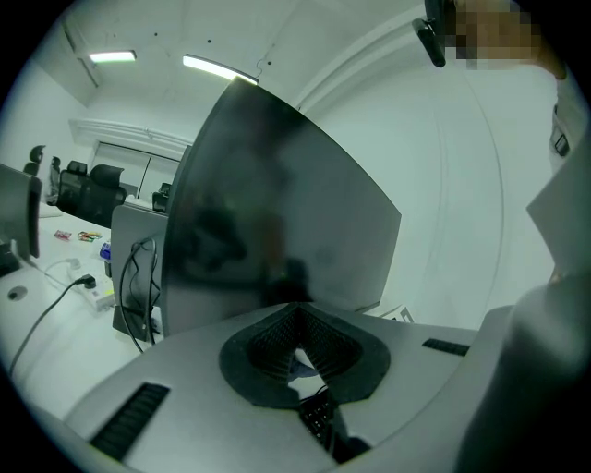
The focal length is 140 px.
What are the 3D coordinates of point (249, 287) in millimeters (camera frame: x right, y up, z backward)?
(-60, -67, -168)

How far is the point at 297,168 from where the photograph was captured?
17.9cm

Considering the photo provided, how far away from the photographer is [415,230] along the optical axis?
1.968ft

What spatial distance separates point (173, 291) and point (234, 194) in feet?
0.416

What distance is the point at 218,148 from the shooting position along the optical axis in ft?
0.398

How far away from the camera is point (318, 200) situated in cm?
20.7

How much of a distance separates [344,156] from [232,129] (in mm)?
193

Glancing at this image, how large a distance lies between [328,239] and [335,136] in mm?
1757

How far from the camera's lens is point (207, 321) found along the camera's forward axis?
141mm

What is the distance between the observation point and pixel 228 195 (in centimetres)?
13.7

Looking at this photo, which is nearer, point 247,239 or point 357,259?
point 247,239

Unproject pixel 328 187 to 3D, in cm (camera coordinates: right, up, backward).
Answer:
(5.1, 7.8, -21.6)

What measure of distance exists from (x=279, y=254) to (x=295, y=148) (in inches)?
5.80

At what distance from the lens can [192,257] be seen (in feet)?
0.411

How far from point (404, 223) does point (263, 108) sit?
82.8 cm

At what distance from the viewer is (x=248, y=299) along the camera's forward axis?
0.556 ft

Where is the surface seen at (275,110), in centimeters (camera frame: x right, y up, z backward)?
(-2.8, 16.6, -14.5)

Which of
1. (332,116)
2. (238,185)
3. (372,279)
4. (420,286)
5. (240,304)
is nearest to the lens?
(238,185)

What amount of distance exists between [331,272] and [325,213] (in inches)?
4.46

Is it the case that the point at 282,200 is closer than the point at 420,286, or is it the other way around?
the point at 282,200

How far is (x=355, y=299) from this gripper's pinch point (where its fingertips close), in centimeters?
29.0

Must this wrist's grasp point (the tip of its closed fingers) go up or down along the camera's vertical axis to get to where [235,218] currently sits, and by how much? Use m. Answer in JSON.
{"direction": "up", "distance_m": 0.073}

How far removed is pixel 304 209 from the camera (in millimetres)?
196

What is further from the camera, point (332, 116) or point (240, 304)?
point (332, 116)

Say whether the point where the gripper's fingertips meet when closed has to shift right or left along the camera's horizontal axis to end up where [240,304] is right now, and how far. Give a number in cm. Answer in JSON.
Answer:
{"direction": "left", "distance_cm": 8.1}

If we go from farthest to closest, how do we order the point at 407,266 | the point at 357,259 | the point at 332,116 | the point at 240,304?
1. the point at 332,116
2. the point at 407,266
3. the point at 357,259
4. the point at 240,304

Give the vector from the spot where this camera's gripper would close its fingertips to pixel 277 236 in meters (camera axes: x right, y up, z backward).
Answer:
(-0.033, 0.052, -0.069)
